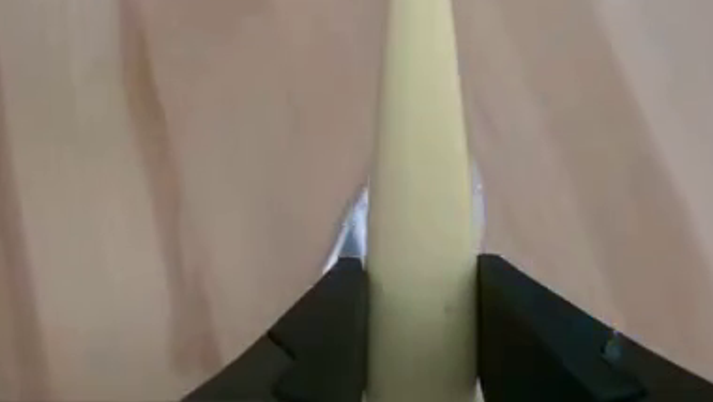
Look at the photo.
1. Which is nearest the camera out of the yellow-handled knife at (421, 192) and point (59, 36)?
The yellow-handled knife at (421, 192)
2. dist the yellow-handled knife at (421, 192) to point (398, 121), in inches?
0.5 in
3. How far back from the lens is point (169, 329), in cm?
18.4 cm
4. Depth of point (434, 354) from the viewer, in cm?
9.5 cm
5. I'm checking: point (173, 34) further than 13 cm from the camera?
Yes
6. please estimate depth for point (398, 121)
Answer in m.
0.107 m
